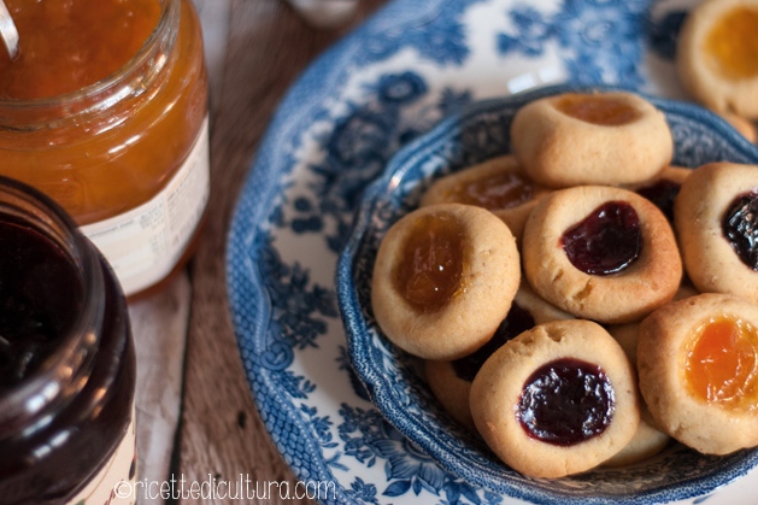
Q1. What's the actual width across the thumbprint cookie at [556, 399] in inches?
A1. 1.5 inches

Q2. What's the actual width across the dark red jam at [566, 403] in inches?
A2. 0.9 inches

Q3. How far from the camera would you say the stack of cookies at [603, 292] is in inches?
A3. 13.3 inches

